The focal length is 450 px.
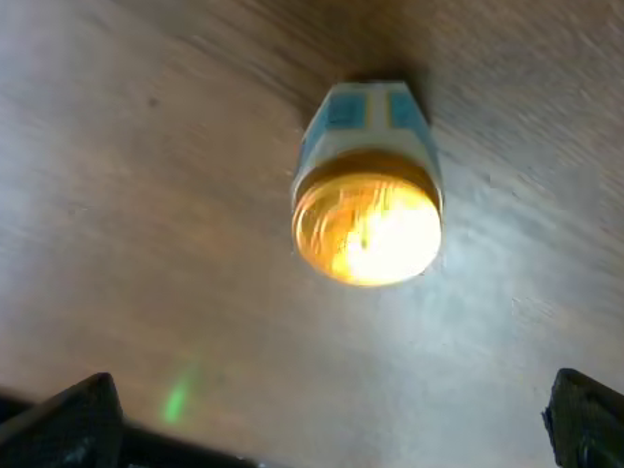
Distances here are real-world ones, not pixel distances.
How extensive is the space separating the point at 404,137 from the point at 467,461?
32.0 cm

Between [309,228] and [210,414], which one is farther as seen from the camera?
[210,414]

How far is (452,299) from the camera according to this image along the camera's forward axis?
0.682 ft

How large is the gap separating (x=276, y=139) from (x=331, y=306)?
95mm

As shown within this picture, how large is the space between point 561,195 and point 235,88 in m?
0.125

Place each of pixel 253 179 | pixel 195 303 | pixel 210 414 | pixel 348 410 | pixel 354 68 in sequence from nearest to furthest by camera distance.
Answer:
1. pixel 354 68
2. pixel 253 179
3. pixel 195 303
4. pixel 348 410
5. pixel 210 414

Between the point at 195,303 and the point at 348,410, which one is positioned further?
the point at 348,410

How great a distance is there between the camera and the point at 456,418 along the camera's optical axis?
289 millimetres

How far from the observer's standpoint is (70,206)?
19.2 cm

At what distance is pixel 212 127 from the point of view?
0.158 m

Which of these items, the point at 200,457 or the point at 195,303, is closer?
the point at 195,303

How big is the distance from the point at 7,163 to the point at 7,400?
23.8 cm

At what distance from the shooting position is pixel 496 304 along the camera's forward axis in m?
0.207

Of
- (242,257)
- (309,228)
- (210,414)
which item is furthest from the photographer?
(210,414)

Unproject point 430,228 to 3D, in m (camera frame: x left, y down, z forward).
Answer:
(-0.030, -0.001, 0.111)

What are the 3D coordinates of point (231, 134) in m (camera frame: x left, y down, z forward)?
(0.028, -0.035, 0.159)

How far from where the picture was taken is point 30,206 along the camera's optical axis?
0.195 m

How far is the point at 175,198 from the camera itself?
18.3cm

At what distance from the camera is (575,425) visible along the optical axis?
3.22 inches

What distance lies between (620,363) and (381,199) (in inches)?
8.33

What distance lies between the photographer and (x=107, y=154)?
0.563 ft

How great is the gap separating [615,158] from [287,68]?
0.117 meters

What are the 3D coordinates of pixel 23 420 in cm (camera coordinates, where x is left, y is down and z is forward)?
(4.7, 3.0, 7.4)
